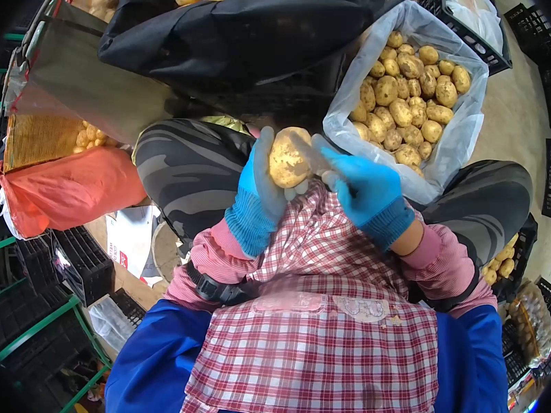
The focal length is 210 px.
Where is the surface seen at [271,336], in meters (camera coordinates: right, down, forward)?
(-0.004, 0.117, 0.165)

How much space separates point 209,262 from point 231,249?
3.5 cm

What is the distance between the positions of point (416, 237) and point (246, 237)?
223 millimetres

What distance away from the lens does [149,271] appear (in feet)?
2.443

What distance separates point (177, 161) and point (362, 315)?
0.972 ft

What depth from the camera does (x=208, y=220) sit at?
1.001 feet

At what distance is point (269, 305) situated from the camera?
20.2 cm

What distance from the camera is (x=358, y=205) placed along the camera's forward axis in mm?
240

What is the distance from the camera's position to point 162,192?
28.2 centimetres

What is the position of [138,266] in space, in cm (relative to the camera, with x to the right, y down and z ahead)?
(-74.1, 32.9, 93.8)

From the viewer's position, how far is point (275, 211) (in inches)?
11.30

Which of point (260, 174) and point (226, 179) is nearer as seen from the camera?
point (260, 174)

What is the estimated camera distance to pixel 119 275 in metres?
1.002

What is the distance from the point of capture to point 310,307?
0.192 meters

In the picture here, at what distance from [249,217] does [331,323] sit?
16.1 centimetres

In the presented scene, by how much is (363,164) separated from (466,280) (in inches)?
9.10

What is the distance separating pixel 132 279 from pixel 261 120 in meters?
1.099

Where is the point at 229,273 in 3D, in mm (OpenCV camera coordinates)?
(-65, 96, 289)

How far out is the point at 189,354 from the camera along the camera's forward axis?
6.59 inches
